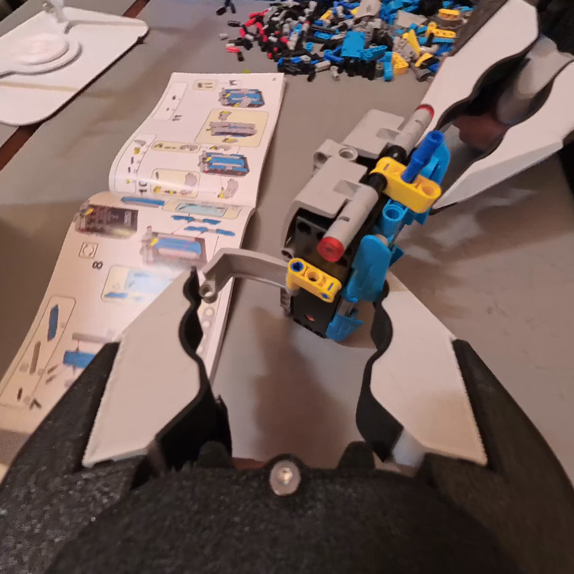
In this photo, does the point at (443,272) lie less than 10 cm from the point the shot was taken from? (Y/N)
N.
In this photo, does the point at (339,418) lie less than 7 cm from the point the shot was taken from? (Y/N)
N.
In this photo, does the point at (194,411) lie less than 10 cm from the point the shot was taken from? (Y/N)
Y.
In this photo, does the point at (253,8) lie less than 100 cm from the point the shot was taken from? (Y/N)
Y.
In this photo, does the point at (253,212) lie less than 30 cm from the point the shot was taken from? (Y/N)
Y.
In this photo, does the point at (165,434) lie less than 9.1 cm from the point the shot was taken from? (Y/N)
Y.
